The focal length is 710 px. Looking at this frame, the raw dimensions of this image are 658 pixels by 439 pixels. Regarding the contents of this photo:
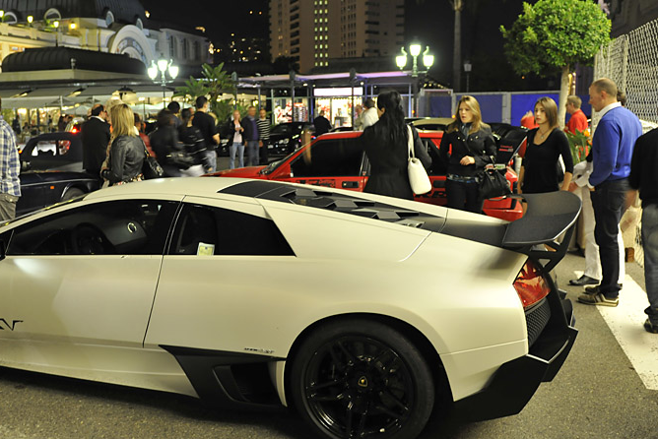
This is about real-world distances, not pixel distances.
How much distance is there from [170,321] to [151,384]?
45 cm

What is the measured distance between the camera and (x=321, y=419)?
12.3ft

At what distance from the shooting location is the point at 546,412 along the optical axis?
4329 mm

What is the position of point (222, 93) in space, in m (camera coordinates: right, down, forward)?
(-4.75, -5.63, 31.35)

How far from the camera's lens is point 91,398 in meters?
4.37

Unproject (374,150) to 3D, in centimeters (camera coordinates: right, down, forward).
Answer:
(42, -66, 680)

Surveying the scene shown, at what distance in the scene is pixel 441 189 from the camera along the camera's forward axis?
26.8 ft

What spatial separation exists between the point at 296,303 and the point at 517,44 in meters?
45.6

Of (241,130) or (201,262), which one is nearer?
(201,262)

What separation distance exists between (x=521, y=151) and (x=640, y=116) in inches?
144

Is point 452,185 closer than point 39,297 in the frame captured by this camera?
No

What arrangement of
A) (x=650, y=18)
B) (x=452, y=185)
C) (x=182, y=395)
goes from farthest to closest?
(x=650, y=18), (x=452, y=185), (x=182, y=395)

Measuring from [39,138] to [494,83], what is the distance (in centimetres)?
7272

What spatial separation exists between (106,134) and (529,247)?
766 centimetres

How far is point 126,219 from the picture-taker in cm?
438

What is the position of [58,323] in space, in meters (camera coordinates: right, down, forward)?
(-1.62, 0.62, 4.16)

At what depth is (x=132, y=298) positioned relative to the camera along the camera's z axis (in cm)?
397

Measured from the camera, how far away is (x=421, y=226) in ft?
13.9

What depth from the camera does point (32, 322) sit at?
4.24 m

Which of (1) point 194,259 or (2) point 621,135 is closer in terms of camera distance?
(1) point 194,259

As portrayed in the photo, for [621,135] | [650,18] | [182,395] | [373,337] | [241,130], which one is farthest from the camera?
[650,18]

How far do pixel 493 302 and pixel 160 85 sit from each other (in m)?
36.0

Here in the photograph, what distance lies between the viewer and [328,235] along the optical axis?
381 cm
